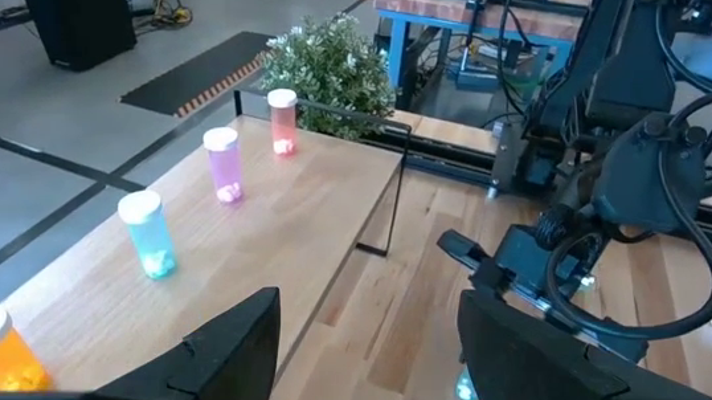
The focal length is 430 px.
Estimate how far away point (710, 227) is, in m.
0.589
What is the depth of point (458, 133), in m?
0.772
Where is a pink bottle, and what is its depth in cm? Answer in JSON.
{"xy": [281, 97], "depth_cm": 40.4}
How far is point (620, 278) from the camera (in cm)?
53.4
